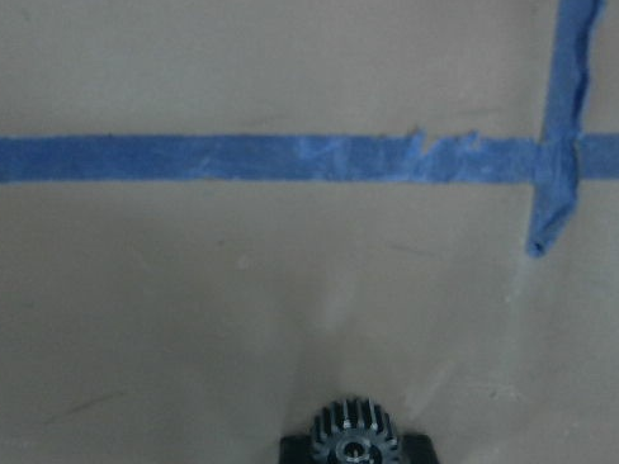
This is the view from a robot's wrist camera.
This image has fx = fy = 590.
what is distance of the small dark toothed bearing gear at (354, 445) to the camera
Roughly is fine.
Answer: The picture puts the small dark toothed bearing gear at (354, 445) at a depth of 145mm.
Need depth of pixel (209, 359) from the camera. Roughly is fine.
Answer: Seen from the camera, pixel (209, 359) lies at a depth of 143mm.
